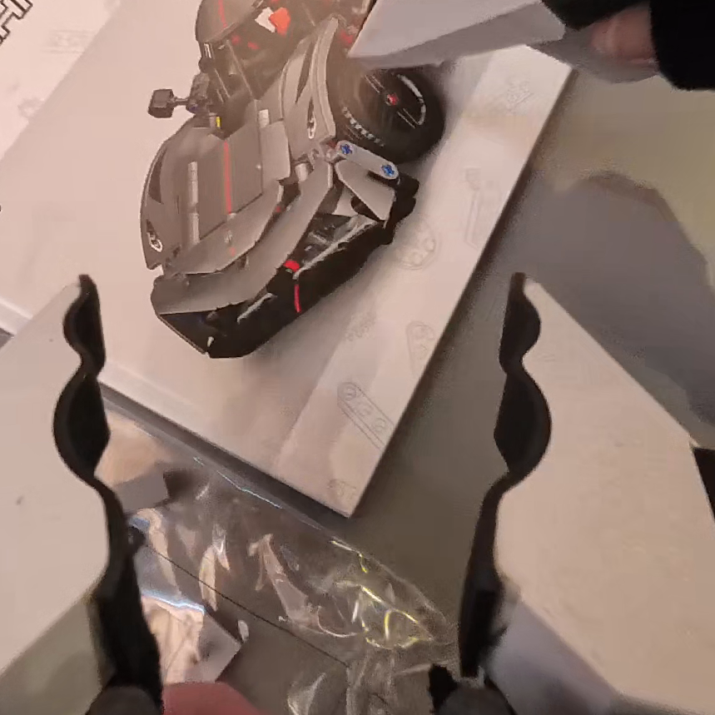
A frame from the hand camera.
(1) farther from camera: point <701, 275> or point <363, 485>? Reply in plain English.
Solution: Of the two, point <701, 275> and point <363, 485>, the farther is point <701, 275>.
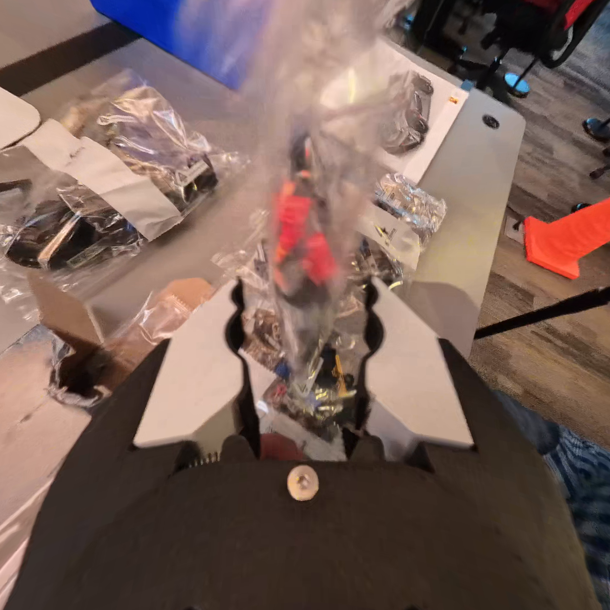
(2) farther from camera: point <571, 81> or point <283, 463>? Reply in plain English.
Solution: Of the two, point <571, 81> and point <283, 463>, the farther is point <571, 81>.
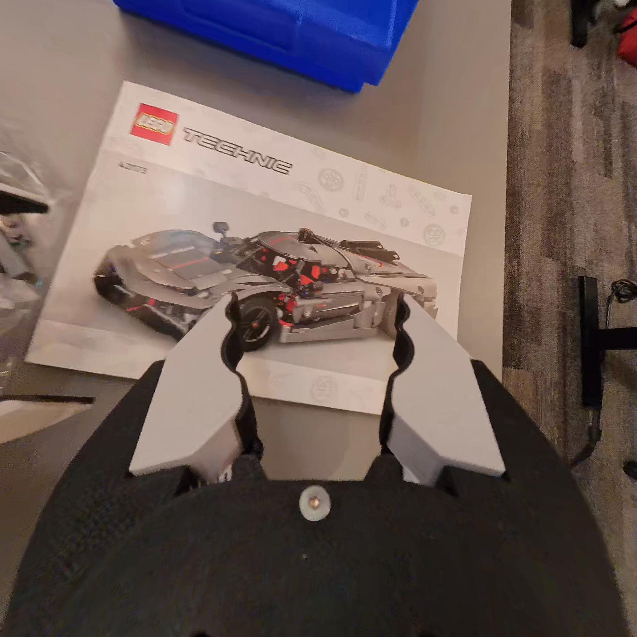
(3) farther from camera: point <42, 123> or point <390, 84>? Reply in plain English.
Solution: Of the two, point <42, 123> and point <390, 84>, the farther is point <390, 84>.
